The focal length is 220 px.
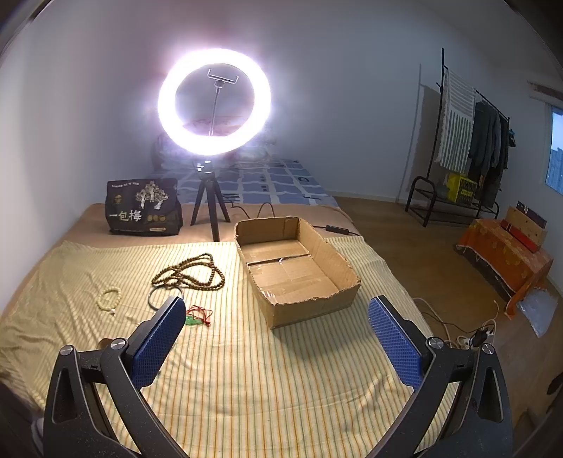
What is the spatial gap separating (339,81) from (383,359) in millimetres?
1896

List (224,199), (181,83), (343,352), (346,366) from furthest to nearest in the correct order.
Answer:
(224,199) → (181,83) → (343,352) → (346,366)

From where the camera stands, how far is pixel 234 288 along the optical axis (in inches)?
15.36

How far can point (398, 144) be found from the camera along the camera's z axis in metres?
1.723

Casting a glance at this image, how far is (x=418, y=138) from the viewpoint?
168.6 centimetres

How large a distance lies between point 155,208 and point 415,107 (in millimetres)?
2276

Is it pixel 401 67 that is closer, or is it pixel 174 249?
pixel 174 249

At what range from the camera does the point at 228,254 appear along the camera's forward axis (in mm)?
482

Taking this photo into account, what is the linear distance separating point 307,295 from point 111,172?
0.953m

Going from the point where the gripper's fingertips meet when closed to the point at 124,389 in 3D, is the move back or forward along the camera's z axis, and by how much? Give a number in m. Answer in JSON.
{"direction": "back", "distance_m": 0.090}

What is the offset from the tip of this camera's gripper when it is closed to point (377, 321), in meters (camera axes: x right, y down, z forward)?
(0.049, 0.007, -0.036)

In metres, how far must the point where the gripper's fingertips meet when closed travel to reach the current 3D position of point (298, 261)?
0.347

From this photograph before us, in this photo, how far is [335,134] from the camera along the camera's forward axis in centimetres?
167.0

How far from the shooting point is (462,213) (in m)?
1.968

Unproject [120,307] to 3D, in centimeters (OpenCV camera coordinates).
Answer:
(-28.6, 13.4, 30.2)

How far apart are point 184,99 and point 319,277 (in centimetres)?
49.1

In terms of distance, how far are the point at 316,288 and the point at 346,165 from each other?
169.1 centimetres

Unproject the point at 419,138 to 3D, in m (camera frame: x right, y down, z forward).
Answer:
(1.442, -0.968, 1.687)

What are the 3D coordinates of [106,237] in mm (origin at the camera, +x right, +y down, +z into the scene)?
(-491, 8, 480)

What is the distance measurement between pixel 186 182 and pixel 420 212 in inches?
80.58

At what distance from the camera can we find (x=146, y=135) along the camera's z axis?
1018 millimetres

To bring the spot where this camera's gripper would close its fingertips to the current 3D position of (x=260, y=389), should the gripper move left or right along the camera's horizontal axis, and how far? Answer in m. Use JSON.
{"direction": "left", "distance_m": 0.023}

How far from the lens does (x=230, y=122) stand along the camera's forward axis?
0.454 meters

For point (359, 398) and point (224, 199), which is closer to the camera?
point (359, 398)

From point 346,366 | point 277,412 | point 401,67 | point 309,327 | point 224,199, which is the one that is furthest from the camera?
point 401,67

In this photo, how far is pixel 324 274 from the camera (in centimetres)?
44.2
